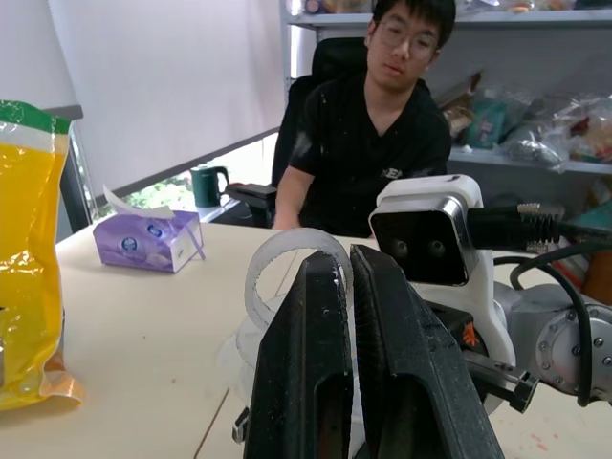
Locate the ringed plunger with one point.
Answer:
(287,273)

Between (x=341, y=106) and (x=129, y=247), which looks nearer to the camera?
(x=129, y=247)

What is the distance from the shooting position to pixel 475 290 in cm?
17.4

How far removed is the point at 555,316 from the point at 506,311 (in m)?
0.027

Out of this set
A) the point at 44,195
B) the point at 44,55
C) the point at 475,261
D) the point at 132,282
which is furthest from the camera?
the point at 44,55

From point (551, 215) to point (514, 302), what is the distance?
0.309 feet

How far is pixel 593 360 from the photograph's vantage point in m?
0.208

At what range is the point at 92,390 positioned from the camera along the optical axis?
0.343 metres

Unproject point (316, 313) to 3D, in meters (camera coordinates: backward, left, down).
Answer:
(-0.068, -0.002, 0.014)

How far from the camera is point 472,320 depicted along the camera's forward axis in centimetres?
16.6

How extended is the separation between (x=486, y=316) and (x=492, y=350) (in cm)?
1.7

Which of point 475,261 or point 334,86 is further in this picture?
point 334,86

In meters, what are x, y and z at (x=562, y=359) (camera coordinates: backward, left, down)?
(-0.213, -0.147, 0.072)

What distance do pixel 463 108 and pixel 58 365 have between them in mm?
1482

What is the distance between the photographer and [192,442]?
0.303 metres

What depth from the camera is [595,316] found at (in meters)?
0.211

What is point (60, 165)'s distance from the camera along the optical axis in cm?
35.0

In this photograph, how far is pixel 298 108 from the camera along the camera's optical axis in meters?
1.161
